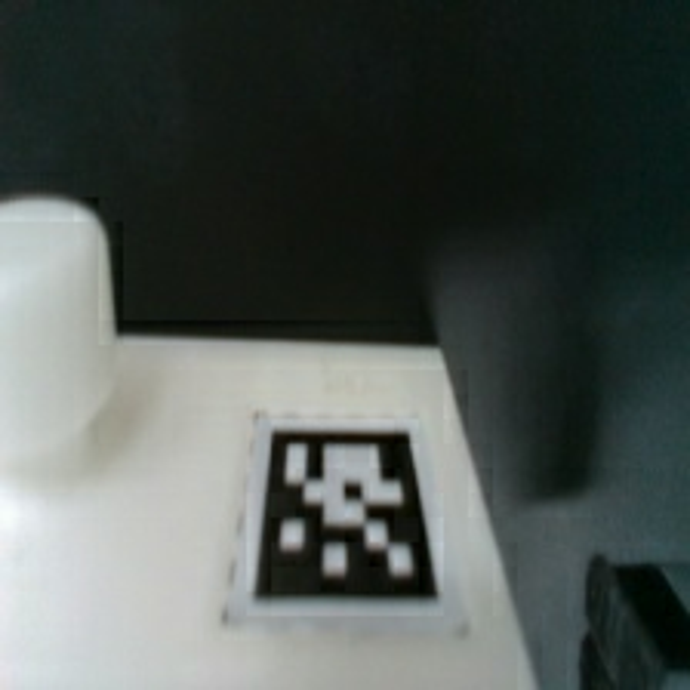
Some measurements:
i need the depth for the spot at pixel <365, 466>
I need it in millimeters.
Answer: 73 mm
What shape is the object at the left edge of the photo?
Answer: It is roughly cylindrical with a rounded top edge.
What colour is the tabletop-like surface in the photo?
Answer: The surface is a creamy white.
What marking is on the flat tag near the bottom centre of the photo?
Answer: Blocky black and white pixel pattern
